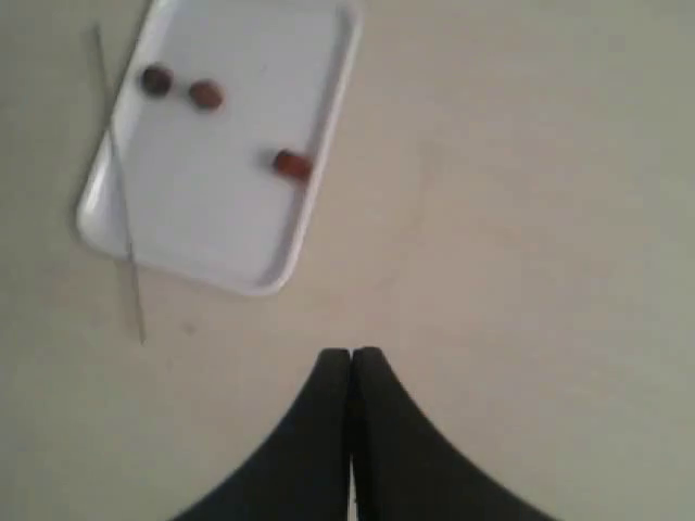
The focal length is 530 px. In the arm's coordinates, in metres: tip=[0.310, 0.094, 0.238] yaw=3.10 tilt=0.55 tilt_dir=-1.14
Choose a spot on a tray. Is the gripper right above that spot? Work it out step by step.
Tray: pixel (215, 219)
Going straight down, the gripper lands at: (439, 337)
Gap right in the image ≈ -0.175 m
Gap up in the image ≈ 0.085 m
Image right, in the arm's axes = (cos(yaw), sin(yaw)) = (cos(3.10), sin(3.10)) = (-0.999, 0.042)
Image up, in the arm's axes = (-sin(yaw), cos(yaw)) = (-0.042, -0.999)
Move = gap right × image right + gap up × image up = -0.175 × (-0.999, 0.042) + 0.085 × (-0.042, -0.999) = (0.171, -0.092) m
Target = tip + move = (0.310, 0.094) + (0.171, -0.092) = (0.481, 0.002) m
Length of the move = √(0.171² + (-0.092)²) = 0.194 m
Lined up (within 0.02 m)? 0.194 ≥ 0.02, so no
